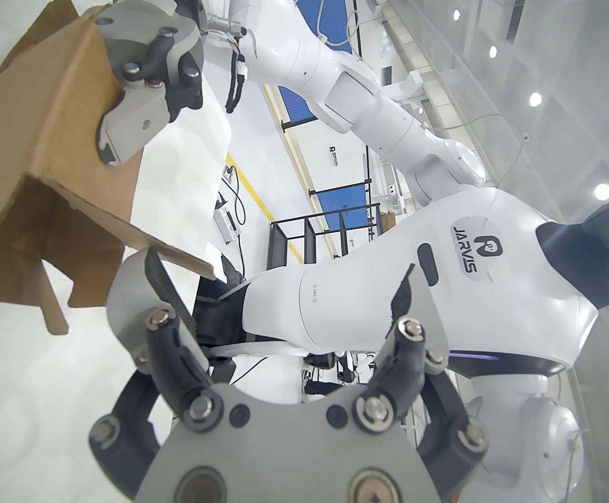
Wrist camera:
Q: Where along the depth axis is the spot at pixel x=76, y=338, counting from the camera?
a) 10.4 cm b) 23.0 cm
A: b
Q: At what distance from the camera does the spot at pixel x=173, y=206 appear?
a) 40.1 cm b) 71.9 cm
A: a
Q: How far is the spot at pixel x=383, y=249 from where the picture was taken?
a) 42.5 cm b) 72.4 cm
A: a
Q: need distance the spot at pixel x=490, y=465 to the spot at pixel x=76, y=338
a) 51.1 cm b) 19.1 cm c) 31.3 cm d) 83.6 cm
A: a
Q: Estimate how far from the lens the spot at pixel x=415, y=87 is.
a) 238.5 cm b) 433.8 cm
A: b
